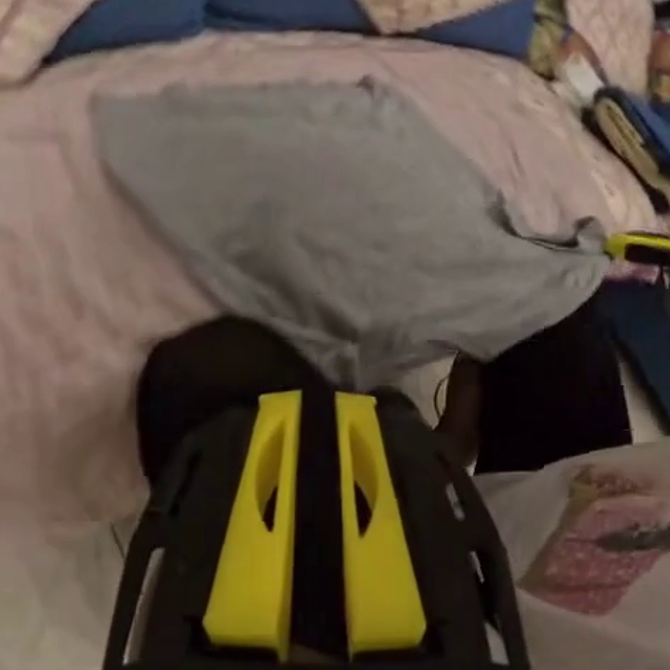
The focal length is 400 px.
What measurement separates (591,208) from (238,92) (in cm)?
80.9

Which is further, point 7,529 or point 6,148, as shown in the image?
point 6,148

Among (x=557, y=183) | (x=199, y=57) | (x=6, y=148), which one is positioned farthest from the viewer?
(x=557, y=183)

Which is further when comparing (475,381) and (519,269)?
(475,381)

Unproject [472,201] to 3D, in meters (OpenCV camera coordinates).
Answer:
(0.234, -0.233, 0.650)

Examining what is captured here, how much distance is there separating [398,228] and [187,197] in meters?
0.290

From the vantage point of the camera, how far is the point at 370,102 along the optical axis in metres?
0.728

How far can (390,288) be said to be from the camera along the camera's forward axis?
0.531 m

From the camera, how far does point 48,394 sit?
34.1 cm

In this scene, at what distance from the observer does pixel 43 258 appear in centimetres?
38.7

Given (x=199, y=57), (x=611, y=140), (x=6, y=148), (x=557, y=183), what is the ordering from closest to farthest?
(x=6, y=148), (x=199, y=57), (x=557, y=183), (x=611, y=140)

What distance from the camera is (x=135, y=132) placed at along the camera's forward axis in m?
0.522

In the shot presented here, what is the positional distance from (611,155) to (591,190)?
1.507 feet

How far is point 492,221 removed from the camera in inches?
25.65

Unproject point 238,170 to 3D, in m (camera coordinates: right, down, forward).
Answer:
(-0.132, -0.233, 0.529)

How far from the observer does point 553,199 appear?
0.766m

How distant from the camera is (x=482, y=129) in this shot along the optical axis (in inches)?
32.27

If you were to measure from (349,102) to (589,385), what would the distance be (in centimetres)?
66.4

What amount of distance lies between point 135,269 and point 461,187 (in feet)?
1.756

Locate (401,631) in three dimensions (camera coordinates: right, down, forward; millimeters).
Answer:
(12, 50, 56)

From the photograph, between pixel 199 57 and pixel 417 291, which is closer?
pixel 417 291

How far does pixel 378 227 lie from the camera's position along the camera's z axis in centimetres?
54.9

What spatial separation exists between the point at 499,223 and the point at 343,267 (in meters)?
0.337
